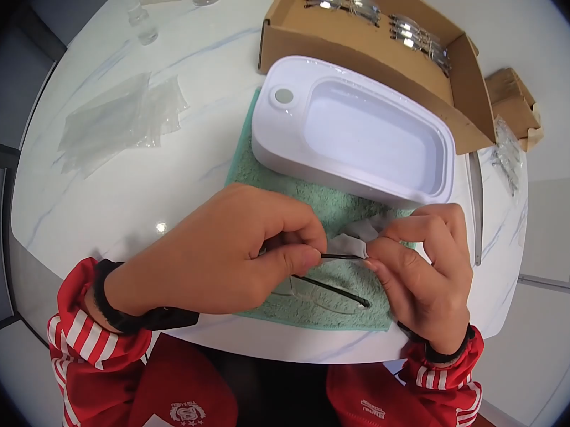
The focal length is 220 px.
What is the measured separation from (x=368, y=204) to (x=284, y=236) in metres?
0.122

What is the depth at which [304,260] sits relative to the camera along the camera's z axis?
0.501 feet

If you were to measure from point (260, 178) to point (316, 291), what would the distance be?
13.7 cm

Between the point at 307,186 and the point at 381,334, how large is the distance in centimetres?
22.4

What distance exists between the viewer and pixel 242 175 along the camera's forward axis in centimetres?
22.1

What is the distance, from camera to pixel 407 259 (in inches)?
5.20

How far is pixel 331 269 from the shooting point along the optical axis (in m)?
0.235

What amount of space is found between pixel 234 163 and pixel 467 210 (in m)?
0.369

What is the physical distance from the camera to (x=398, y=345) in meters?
0.250

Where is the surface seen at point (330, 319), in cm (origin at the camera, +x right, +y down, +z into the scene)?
(5.3, 12.5, 23.4)

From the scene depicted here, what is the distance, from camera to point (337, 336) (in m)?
0.237

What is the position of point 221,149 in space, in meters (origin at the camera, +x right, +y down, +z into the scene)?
(-0.067, -0.068, 0.219)

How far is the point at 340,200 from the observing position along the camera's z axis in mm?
235

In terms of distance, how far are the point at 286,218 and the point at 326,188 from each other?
10.9cm

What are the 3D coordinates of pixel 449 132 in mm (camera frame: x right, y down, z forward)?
(181, -90, 179)

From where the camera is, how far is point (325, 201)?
23.3 centimetres

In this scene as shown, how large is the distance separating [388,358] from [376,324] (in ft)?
0.268

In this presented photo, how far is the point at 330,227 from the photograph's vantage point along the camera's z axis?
0.232 metres
